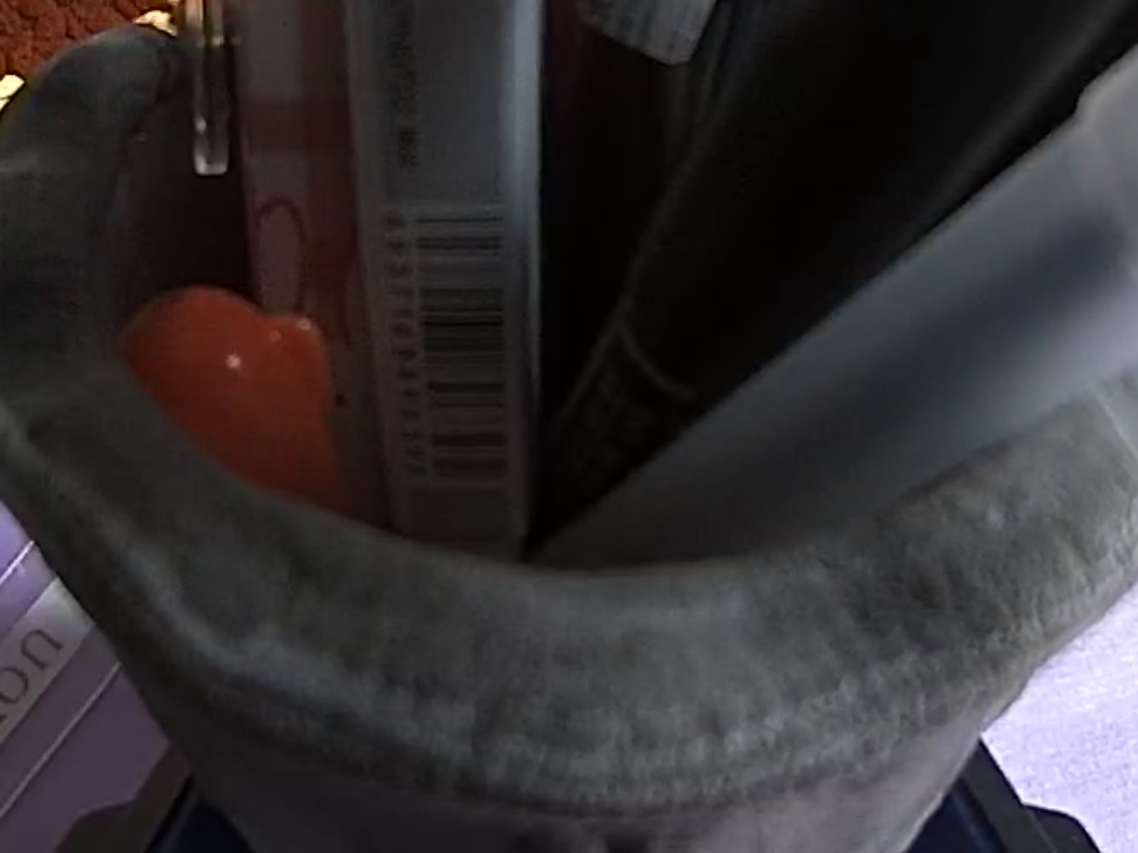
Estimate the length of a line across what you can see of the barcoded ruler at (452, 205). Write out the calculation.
Actual size ~ 1.0 cm
Endpoints: (357, 205), (539, 205)
Size in pixels = 539 - 357 = 182 px
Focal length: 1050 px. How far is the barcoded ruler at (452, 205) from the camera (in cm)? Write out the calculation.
Depth = focal length * actual size / size in pixels = 1050 * 1.0 / 182 = 5.8 cm
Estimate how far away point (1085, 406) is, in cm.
4.1
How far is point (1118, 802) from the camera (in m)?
0.125
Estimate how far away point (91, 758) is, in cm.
12.8
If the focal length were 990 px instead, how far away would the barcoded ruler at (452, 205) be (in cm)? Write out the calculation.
Depth = focal length * actual size / size in pixels = 990 * 1.0 / 182 = 5.4 cm
